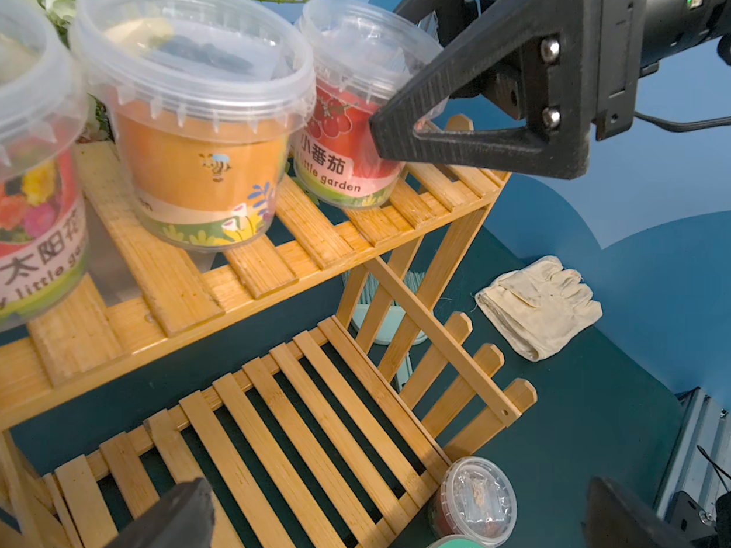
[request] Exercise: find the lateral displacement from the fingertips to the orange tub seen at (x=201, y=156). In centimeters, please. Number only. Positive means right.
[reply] -5.9
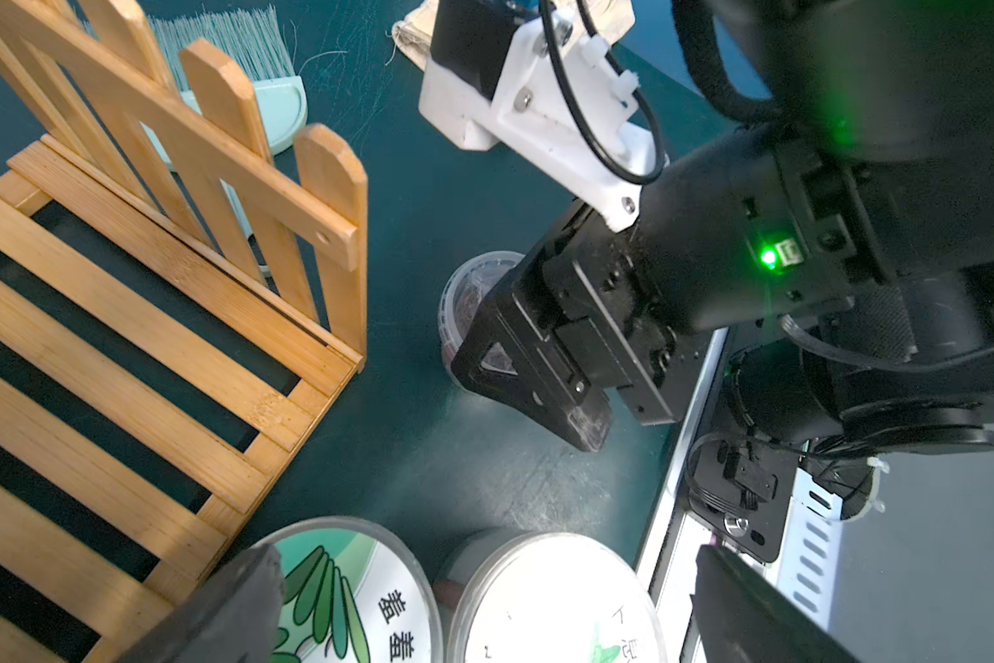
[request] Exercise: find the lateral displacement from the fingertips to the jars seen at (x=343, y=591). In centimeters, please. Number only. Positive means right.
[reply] -4.8
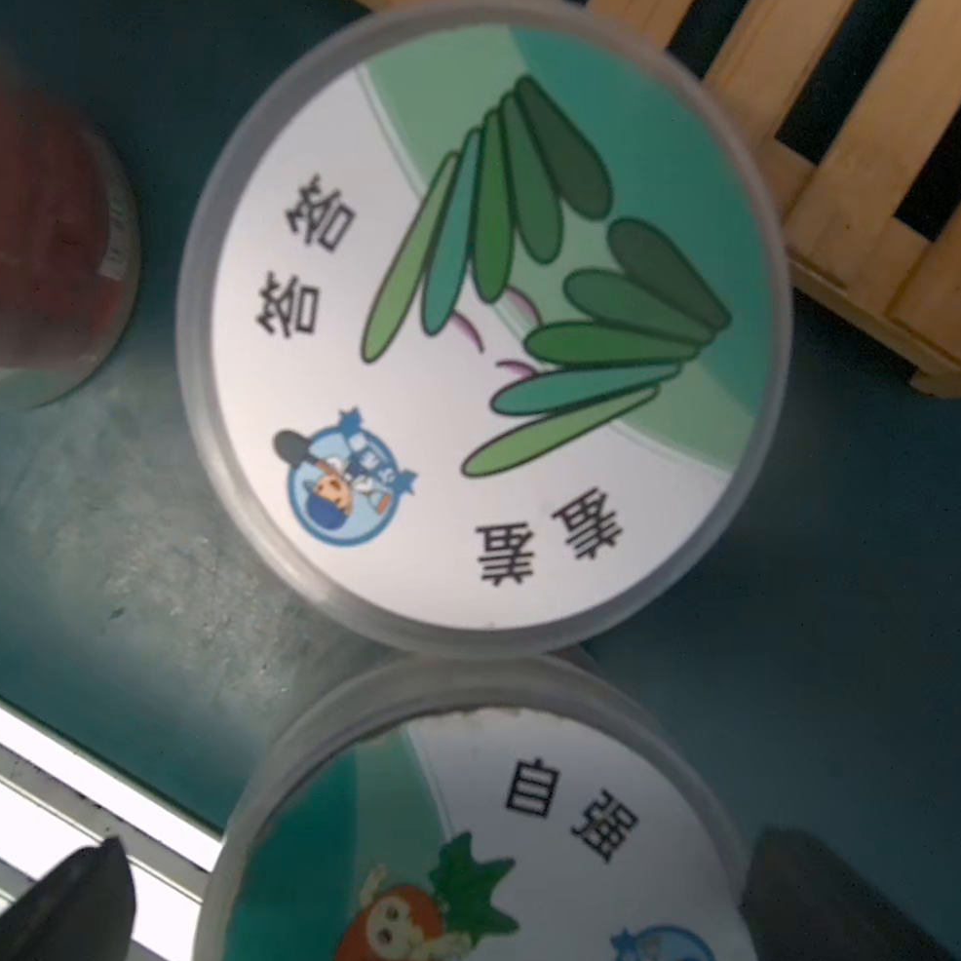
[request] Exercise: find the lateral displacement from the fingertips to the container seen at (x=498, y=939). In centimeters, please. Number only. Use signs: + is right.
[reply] +1.0
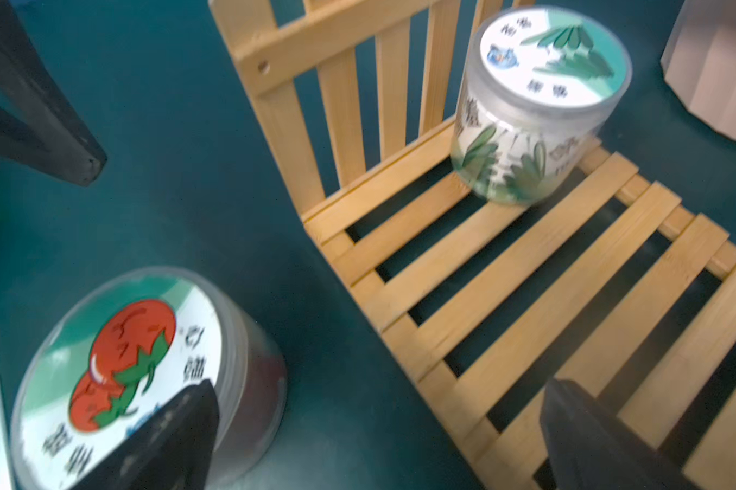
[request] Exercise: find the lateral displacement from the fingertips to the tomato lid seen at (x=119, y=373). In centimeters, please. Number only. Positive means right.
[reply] -9.9
